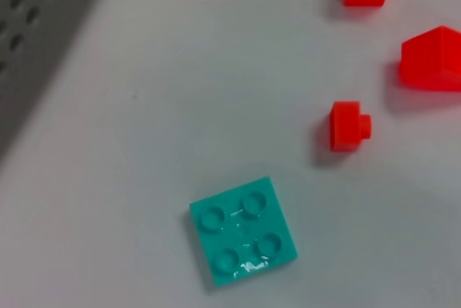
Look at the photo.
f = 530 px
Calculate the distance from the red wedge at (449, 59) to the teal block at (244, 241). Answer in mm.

96 millimeters.

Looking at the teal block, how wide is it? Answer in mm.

32 millimeters.

